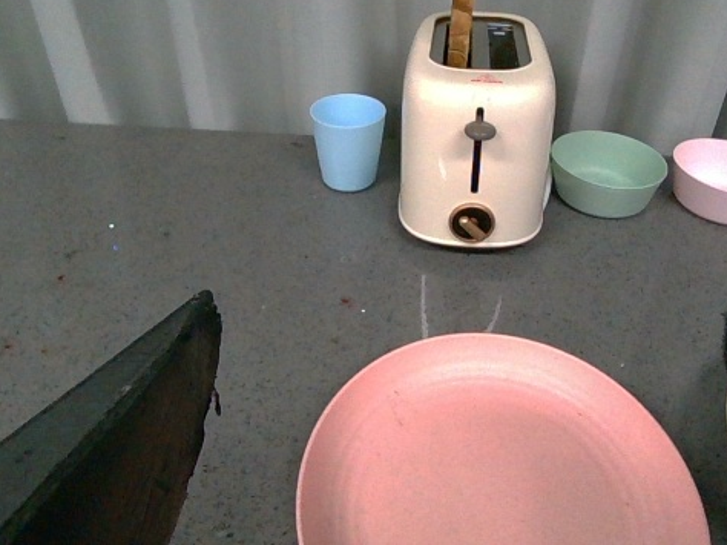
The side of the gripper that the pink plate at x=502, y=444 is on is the right.
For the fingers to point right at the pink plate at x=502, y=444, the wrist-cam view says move down.
